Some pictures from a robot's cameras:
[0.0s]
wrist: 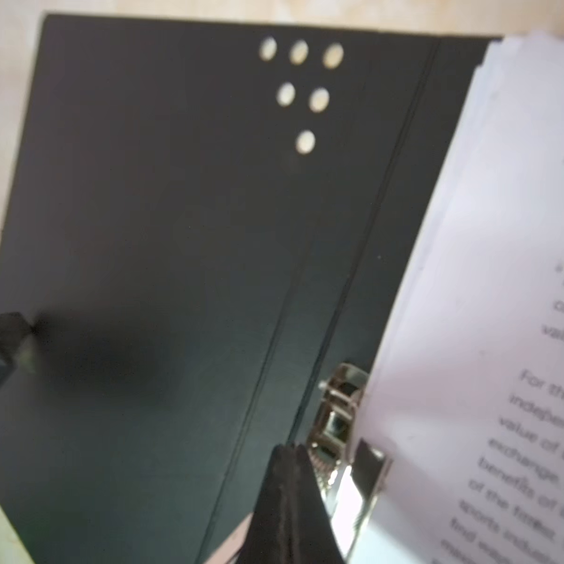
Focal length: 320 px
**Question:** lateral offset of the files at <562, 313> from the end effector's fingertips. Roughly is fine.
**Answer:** Right: 7 cm.

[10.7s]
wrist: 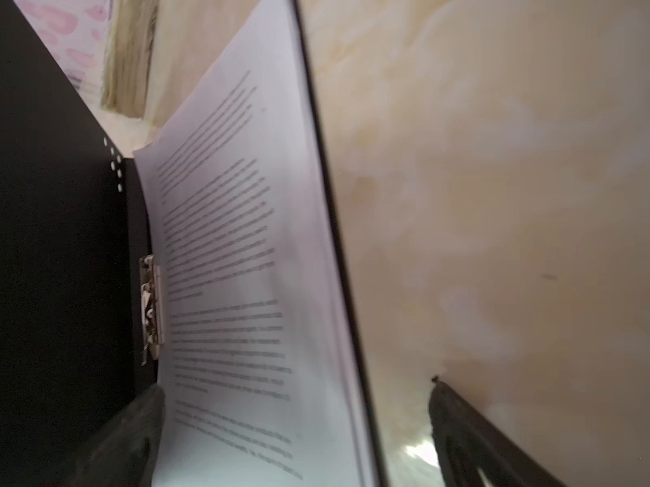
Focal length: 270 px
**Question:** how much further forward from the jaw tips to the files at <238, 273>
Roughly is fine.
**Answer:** 9 cm.

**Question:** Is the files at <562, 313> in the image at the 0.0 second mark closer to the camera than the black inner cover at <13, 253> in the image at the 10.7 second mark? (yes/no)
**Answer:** Yes.

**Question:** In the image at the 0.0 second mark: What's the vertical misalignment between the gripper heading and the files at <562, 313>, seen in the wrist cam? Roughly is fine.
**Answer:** Up: 4 cm.

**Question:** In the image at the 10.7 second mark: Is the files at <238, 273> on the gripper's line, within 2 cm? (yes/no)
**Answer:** No.

